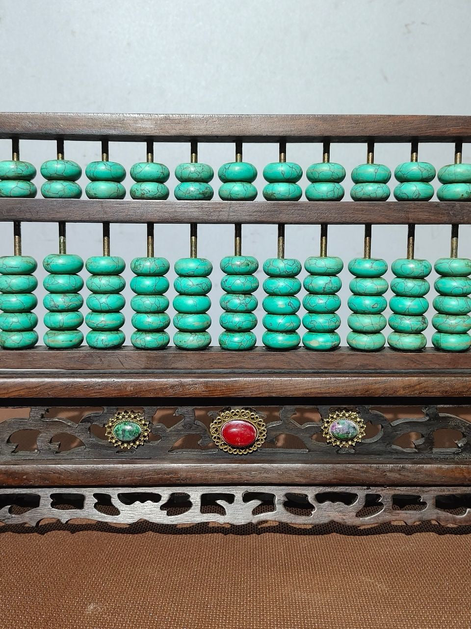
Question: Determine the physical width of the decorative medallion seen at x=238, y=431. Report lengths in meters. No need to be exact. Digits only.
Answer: 0.03

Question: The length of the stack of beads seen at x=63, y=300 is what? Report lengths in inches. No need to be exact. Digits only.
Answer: 2

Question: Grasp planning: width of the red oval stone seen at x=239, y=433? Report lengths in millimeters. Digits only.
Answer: 18

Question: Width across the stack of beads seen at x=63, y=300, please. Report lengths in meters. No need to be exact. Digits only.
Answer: 0.02

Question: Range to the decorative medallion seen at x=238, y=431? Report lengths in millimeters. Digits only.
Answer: 409

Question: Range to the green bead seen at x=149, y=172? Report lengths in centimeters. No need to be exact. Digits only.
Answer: 42

